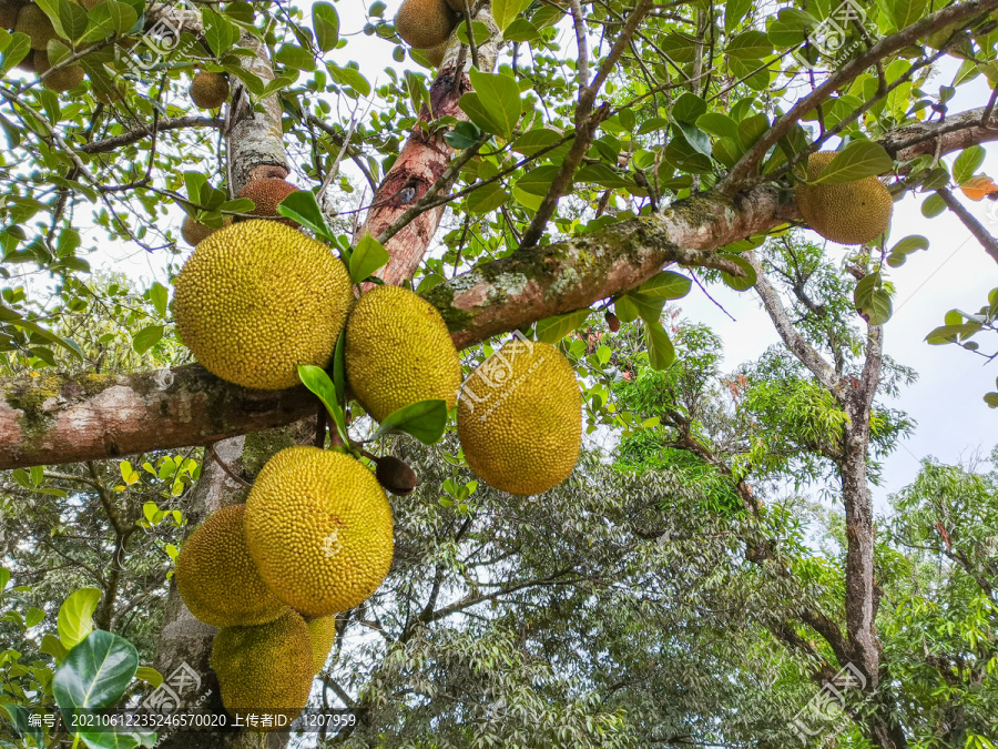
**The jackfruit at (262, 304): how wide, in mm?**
277

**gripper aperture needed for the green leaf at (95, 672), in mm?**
85

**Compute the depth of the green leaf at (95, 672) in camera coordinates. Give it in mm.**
957

